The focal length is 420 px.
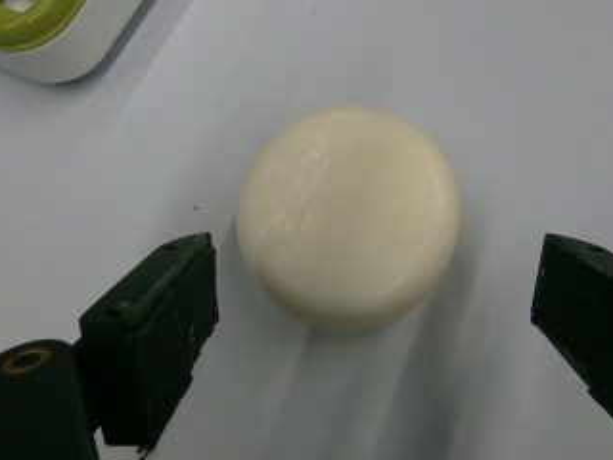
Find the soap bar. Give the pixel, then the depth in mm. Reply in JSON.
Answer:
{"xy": [349, 215], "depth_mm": 114}

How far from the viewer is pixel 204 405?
5.68 inches

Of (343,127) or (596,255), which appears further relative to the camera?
(343,127)

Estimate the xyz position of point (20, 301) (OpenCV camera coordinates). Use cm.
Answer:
(-10.8, 2.7, 16.6)

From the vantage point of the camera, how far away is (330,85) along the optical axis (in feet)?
0.556

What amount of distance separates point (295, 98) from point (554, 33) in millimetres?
108

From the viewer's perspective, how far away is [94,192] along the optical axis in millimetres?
174

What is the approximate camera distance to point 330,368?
0.140 metres

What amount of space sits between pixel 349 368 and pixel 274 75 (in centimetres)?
12.0

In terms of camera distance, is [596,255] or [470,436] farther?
[470,436]

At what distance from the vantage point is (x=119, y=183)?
0.173 meters

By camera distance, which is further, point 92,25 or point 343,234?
point 92,25

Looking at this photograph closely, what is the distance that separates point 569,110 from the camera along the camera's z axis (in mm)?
149

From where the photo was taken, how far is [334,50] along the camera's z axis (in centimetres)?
17.4

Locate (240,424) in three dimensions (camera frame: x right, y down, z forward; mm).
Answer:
(-22, 65, 140)

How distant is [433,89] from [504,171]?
0.142ft

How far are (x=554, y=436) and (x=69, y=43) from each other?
0.708 ft

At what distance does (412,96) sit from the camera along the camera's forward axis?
0.162m
